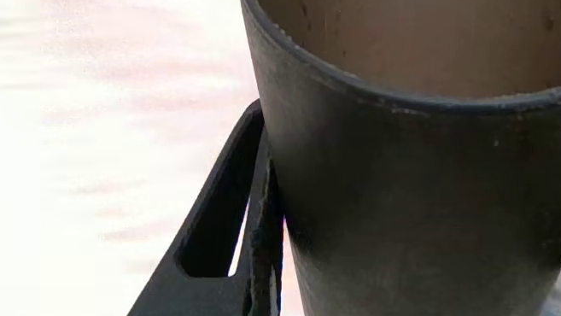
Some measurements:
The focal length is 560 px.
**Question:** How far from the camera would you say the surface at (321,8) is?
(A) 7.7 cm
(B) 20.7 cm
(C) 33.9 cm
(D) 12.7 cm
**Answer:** D

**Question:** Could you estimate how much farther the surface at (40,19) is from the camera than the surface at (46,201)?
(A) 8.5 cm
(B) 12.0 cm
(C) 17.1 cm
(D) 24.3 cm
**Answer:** B

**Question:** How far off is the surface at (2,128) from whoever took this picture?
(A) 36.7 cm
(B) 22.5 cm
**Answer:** A

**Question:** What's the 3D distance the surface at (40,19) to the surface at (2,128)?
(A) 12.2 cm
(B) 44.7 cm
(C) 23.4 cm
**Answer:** A

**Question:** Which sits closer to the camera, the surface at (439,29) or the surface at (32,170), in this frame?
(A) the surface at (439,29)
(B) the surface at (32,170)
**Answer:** A

